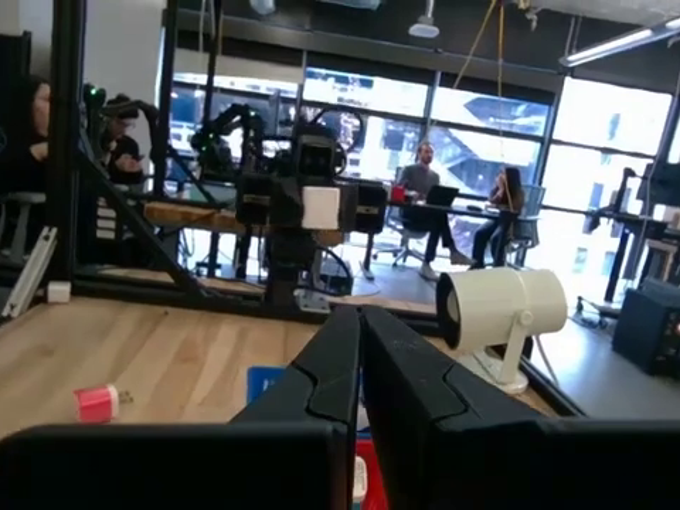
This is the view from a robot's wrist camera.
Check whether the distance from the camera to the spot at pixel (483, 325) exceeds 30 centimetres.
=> Yes
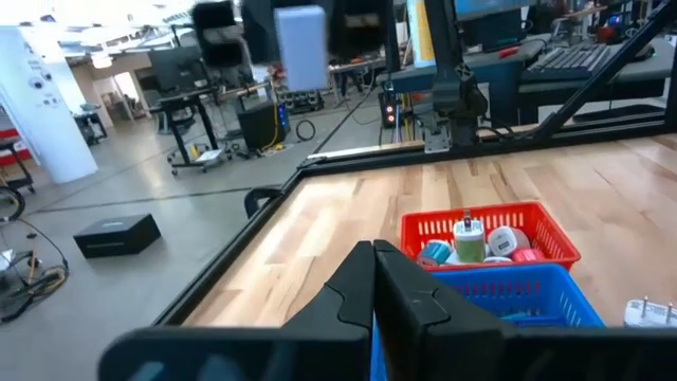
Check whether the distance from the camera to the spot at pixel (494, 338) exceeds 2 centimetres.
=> Yes
